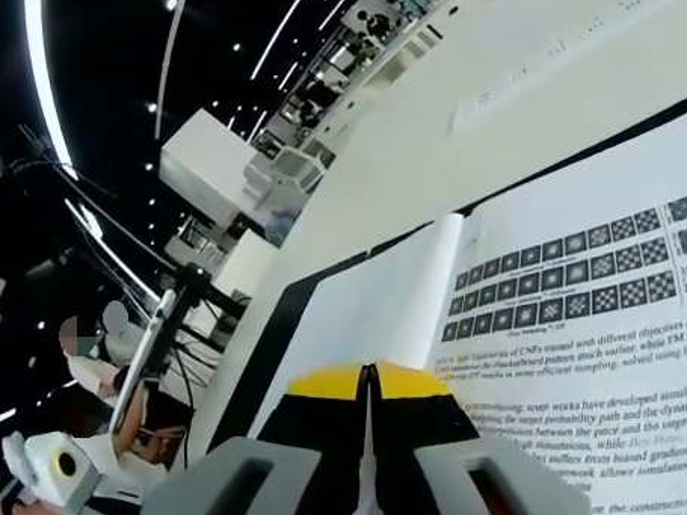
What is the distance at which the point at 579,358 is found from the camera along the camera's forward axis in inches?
2.63

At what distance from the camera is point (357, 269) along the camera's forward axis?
9.86 inches

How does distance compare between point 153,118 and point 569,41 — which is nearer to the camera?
point 569,41

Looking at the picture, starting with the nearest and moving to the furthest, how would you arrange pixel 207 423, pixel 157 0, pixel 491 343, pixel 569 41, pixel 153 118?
pixel 491 343 < pixel 569 41 < pixel 207 423 < pixel 157 0 < pixel 153 118

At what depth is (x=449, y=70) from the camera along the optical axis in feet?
1.331

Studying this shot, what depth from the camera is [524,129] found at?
0.165 meters

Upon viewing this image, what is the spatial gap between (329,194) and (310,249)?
0.159 metres

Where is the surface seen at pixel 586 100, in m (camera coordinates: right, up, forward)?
(0.136, 0.085, 0.124)

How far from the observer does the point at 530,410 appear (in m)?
0.071

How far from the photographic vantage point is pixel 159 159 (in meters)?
4.185

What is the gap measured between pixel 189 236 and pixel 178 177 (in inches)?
38.26

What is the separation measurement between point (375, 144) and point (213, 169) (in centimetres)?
423.4

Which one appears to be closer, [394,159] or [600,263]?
[600,263]

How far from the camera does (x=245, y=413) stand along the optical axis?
27.0 cm

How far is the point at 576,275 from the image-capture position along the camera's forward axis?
0.265 feet

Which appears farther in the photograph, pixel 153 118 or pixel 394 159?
pixel 153 118

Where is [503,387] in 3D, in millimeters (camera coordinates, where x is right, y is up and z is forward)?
(48, -41, 83)

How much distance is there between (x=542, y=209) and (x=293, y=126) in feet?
16.771

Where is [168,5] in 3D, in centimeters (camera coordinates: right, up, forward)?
(-171.1, 228.1, 193.7)

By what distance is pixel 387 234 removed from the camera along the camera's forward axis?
24.9cm

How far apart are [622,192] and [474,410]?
0.291 feet

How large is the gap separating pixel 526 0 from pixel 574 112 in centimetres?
38.1

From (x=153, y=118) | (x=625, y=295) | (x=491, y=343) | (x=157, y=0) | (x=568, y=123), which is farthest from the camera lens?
(x=153, y=118)
